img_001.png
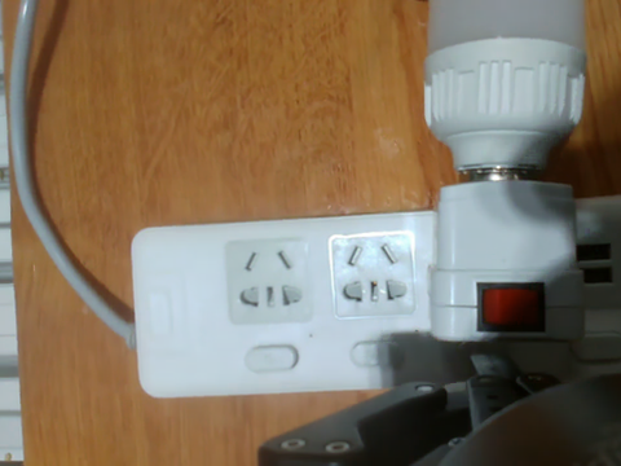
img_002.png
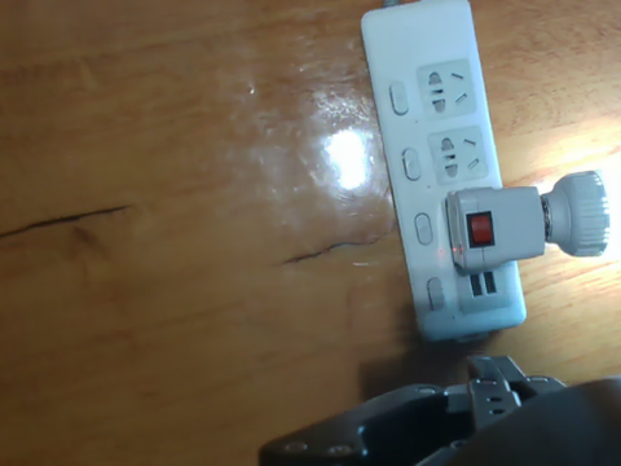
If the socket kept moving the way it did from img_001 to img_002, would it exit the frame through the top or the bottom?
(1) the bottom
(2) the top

(2) the top

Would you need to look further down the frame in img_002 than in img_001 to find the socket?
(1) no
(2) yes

(1) no

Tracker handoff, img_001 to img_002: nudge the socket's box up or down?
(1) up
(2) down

(1) up

